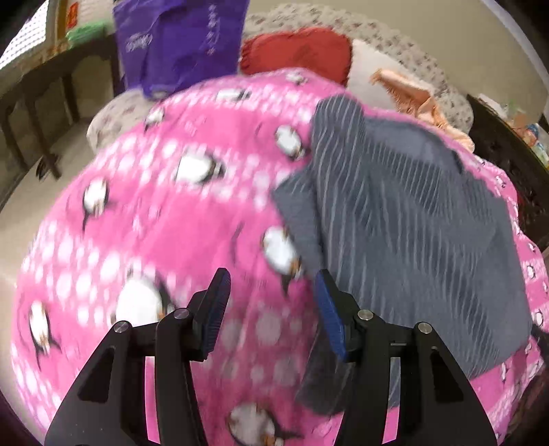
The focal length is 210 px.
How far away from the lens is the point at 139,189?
166mm

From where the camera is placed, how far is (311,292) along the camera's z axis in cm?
15.3

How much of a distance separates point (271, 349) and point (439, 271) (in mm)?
150

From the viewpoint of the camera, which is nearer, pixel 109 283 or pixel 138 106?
pixel 109 283

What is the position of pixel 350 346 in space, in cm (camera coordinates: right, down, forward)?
(2.9, 4.4, 6.4)

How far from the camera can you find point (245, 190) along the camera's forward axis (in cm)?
18.7

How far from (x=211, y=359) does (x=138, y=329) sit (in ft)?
0.200

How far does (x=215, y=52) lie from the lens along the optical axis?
0.371 meters

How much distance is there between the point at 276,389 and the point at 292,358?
26 millimetres

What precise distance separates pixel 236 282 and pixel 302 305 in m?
0.051

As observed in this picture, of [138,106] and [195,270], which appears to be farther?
[138,106]

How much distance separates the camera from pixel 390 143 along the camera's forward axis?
0.742 feet

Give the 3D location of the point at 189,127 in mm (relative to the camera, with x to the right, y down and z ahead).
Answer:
(-97, -115, 218)

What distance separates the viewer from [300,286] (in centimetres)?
15.4

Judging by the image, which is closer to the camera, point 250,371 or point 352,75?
point 250,371

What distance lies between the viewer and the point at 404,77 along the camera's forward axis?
1.583ft

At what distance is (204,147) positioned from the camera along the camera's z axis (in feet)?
0.671
